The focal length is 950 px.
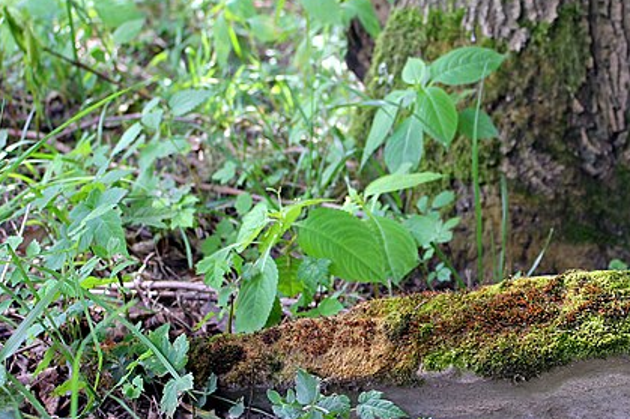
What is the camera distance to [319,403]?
1801mm

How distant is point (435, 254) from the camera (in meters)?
2.47

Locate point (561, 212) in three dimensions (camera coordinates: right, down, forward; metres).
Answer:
(0.64, 0.01, 2.44)

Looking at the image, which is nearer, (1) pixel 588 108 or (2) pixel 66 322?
(2) pixel 66 322

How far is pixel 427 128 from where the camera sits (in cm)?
209

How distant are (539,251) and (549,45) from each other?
55 cm

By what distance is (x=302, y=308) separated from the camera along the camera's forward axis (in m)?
2.12

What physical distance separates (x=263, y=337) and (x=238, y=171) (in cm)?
88

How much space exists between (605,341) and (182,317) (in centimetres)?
95

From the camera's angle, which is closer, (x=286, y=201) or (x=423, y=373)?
(x=423, y=373)

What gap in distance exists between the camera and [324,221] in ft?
5.97

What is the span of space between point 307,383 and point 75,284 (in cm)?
47

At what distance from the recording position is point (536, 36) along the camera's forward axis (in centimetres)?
249

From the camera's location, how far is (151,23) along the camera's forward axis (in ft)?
12.7

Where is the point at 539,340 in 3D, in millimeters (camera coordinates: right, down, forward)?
(419, 244, 1780)

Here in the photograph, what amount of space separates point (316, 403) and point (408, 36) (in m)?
1.27

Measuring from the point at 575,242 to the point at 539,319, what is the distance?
2.16 feet

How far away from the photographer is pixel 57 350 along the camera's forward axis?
1.89 metres

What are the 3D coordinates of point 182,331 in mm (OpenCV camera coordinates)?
(-291, 268, 2158)

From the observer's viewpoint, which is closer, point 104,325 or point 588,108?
point 104,325

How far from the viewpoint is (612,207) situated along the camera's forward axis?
244cm
